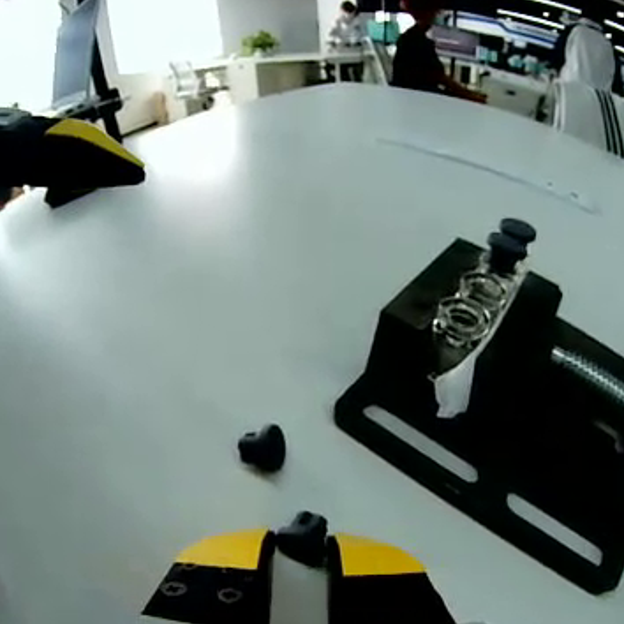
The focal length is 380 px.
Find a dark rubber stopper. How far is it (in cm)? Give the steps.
Location: (261, 446)
Edges: (238, 448), (284, 448)
Span in pixels = 284 − 238 = 46 px
Actual span ≈ 1.8 cm
Depth = focal length × actual span ÷ span in pixels = 380 × 1.8 ÷ 46 = 14.9 cm
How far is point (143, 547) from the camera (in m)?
0.125
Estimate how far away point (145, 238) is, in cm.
28.5
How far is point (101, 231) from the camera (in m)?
0.308
